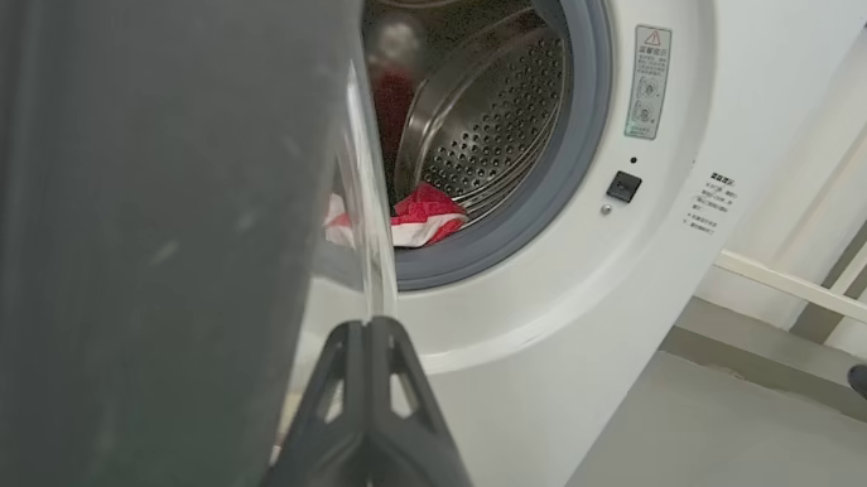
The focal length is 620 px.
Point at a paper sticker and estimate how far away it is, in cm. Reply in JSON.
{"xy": [651, 58], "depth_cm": 43.2}
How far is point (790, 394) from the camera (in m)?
1.302
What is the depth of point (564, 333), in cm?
50.8
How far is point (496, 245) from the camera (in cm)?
49.7
